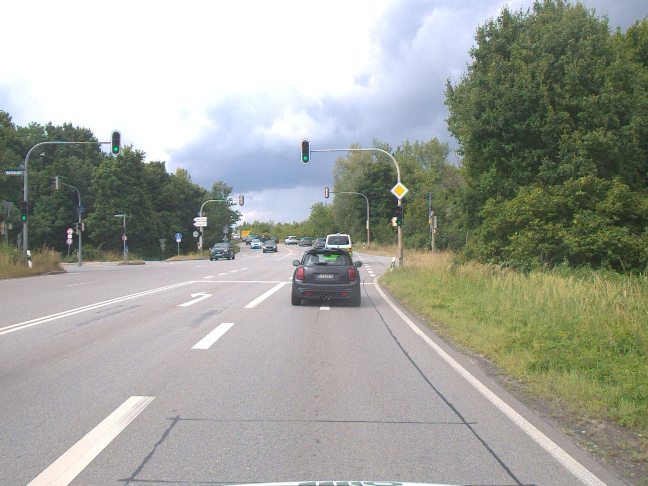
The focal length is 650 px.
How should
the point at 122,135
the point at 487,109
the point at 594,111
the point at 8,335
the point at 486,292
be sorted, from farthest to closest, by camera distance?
the point at 122,135 > the point at 487,109 > the point at 594,111 > the point at 486,292 > the point at 8,335

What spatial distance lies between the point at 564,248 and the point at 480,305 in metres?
10.5

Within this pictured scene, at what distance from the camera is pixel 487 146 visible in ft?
86.6

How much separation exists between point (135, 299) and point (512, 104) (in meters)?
15.7

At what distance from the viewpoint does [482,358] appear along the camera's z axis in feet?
29.4

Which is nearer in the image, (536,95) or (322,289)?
(322,289)

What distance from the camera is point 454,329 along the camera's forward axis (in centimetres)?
1161

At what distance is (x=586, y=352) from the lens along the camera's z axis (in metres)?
7.87

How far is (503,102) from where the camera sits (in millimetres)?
24960

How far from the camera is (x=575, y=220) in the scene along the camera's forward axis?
22724 mm

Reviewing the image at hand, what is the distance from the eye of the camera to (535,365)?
792cm

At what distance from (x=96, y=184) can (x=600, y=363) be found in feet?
219

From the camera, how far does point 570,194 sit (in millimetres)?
23438

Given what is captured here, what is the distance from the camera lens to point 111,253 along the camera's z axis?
67413 millimetres

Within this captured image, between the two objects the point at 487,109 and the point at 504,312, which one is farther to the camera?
the point at 487,109

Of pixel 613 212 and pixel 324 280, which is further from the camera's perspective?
pixel 613 212

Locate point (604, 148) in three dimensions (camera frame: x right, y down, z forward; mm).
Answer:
(9990, -3203, 23444)

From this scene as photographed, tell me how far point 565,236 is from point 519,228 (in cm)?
356

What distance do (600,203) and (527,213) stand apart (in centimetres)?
244

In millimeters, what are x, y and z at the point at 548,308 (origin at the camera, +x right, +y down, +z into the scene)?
(4314, 1198, 12646)

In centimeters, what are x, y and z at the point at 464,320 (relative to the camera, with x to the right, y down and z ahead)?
(256, 135, 1193)

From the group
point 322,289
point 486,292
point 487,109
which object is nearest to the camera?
point 322,289

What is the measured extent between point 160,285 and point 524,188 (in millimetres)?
13971
